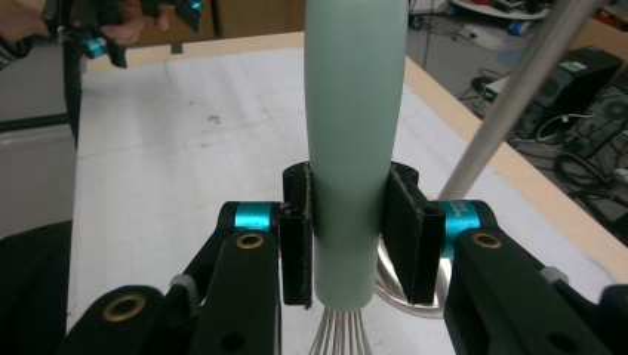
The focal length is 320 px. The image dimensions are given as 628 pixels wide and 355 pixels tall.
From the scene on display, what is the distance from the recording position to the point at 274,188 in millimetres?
384

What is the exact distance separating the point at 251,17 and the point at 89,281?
1.898 meters

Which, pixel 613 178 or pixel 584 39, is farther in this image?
pixel 584 39

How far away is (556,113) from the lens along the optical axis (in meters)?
1.451

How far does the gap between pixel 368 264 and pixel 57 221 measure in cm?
124.9

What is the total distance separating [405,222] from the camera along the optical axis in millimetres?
79

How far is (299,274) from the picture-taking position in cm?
7.6

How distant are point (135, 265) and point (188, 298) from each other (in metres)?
0.288

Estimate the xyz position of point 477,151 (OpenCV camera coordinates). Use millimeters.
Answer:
(122, -19, 239)

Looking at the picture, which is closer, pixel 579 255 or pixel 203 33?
pixel 579 255

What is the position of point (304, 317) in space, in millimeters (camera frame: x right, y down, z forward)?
(-9, 126, 288)

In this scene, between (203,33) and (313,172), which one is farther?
(203,33)

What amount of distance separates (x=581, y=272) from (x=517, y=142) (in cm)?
141.0

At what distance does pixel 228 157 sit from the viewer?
1.350 ft

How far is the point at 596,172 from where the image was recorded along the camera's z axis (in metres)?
1.401

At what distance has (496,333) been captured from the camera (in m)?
0.052

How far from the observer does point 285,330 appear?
279 mm
